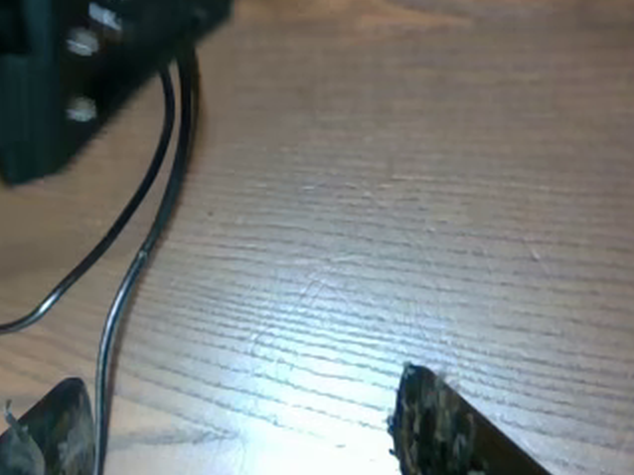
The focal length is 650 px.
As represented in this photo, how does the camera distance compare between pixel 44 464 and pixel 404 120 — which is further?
pixel 404 120

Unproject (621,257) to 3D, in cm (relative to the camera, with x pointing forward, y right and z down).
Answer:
(23.7, 10.3, 0.6)

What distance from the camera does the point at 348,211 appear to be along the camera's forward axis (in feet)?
0.86

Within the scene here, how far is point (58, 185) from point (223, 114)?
3.72 inches

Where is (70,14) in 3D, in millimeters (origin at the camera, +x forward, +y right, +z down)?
(142, -57, -52)

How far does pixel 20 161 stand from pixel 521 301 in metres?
0.18

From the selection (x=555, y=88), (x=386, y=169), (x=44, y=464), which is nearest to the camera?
(x=44, y=464)

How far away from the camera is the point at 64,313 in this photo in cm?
31.0

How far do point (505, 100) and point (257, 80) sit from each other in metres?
0.10

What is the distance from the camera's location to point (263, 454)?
11.36 inches

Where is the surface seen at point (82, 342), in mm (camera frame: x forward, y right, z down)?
(309, -116, 52)

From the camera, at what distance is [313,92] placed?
0.848 ft

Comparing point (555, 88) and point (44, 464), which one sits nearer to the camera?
point (44, 464)

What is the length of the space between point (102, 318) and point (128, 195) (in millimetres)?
63

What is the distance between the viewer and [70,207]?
300 mm

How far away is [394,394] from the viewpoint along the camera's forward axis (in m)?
0.27

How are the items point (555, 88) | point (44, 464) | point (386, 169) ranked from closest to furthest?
point (44, 464), point (555, 88), point (386, 169)

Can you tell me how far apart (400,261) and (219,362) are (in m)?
0.09

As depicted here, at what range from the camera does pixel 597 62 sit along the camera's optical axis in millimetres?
230

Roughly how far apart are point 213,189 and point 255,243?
0.03 meters

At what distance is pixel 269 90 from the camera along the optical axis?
0.26 meters

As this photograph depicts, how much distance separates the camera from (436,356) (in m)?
0.26
